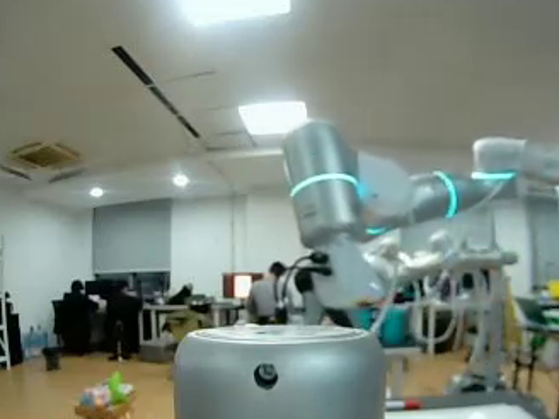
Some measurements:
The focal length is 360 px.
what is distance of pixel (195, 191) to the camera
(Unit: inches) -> 209.9 inches
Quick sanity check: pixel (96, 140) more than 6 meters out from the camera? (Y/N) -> N
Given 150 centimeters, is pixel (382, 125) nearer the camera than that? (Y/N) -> N
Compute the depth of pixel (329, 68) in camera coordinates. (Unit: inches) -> 103.8 inches
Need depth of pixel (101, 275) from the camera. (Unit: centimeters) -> 536.3 centimeters
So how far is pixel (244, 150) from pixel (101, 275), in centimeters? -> 324.4 centimeters
